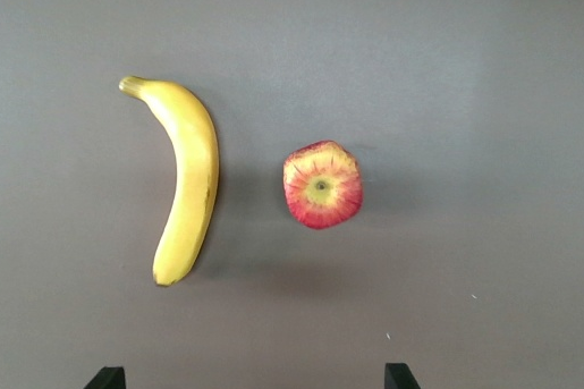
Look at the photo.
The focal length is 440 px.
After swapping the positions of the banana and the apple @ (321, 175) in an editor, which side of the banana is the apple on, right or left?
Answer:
left
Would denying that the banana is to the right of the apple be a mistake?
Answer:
no
